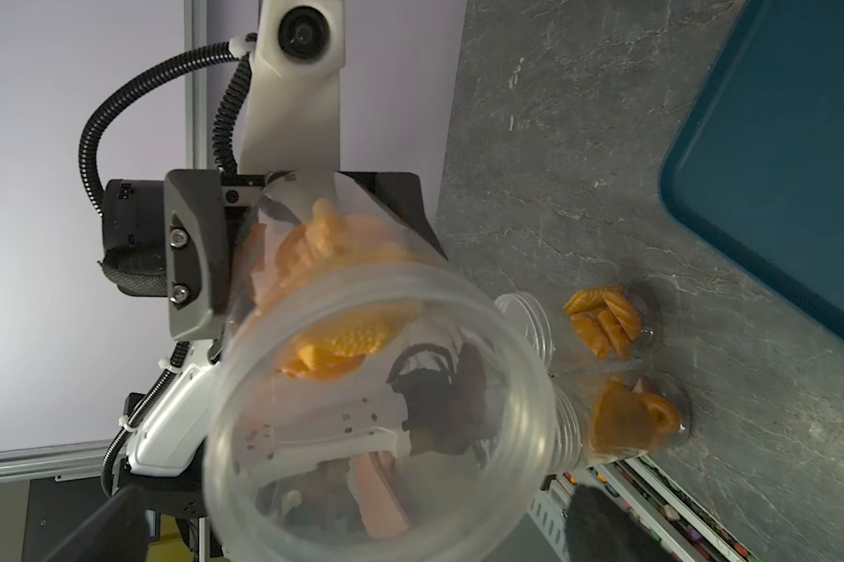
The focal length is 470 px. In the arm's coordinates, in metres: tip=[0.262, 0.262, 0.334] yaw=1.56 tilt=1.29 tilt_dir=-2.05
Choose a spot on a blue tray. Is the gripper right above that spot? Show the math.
Blue tray: pixel (842, 165)
Where the gripper would land: right of the picture
Gap right in the picture ≈ -0.086 m
Gap up in the picture ≈ 0.096 m
Picture right, in the arm's axes = (cos(yaw), sin(yaw)) = (cos(1.56), sin(1.56)) = (0.011, 1.000)
Picture up, in the arm's axes = (-sin(yaw), cos(yaw)) = (-1.000, 0.011)
Move = gap right × picture right + gap up × picture up = -0.086 × (0.011, 1.000) + 0.096 × (-1.000, 0.011) = (-0.097, -0.085) m
Goal = tip + move = (0.262, 0.262) + (-0.097, -0.085) = (0.165, 0.177) m
Distance to move = √((-0.097)² + (-0.085)²) = 0.129 m
Lined up (within 0.02 m)? 0.129 ≥ 0.02, so no
